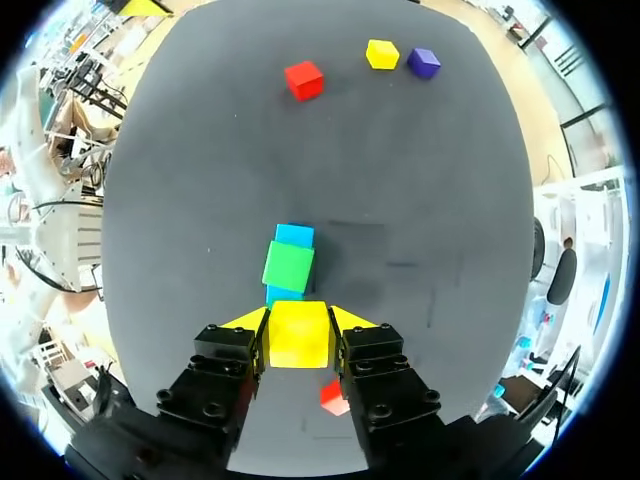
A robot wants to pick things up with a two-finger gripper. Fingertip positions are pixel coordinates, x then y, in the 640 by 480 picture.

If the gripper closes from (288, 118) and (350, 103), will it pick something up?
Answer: No

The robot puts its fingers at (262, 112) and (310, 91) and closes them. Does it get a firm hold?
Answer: No

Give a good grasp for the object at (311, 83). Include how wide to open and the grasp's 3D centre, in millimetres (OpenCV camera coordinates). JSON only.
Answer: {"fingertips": [[283, 94], [325, 77]], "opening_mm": 52, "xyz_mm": [-2, -162, 191]}

